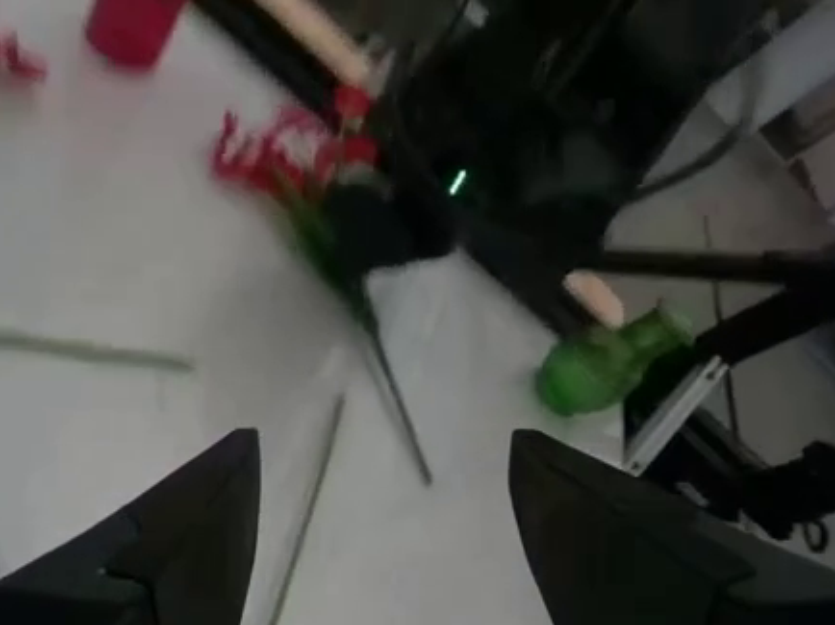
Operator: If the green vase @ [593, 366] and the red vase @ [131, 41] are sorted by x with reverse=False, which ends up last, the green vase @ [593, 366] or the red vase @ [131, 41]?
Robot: the green vase
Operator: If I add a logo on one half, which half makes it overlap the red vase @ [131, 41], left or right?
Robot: left
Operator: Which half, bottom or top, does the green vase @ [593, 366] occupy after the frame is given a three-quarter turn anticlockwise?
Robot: bottom
